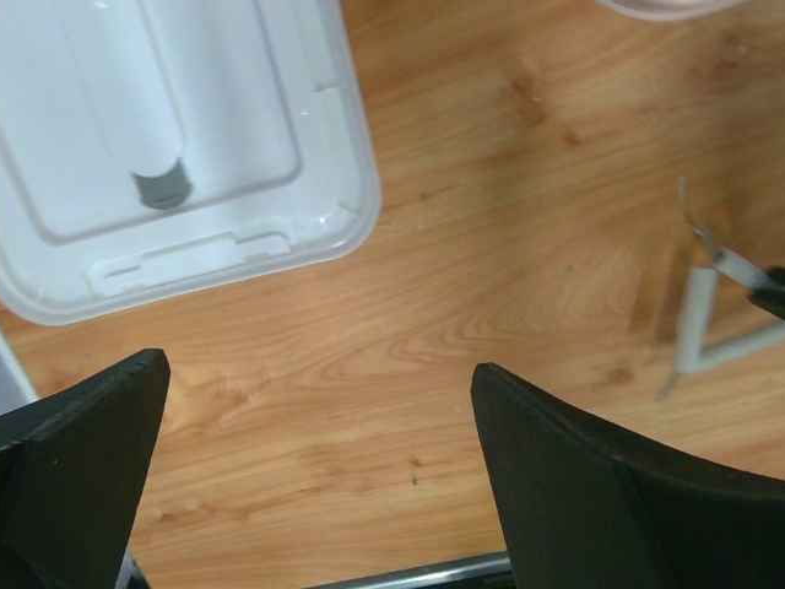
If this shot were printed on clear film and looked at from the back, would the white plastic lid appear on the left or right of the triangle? right
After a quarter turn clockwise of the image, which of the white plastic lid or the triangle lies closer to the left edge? the triangle
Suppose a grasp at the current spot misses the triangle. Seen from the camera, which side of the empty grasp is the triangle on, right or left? right
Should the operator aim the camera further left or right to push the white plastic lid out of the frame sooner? right
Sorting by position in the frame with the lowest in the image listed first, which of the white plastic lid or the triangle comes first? the triangle
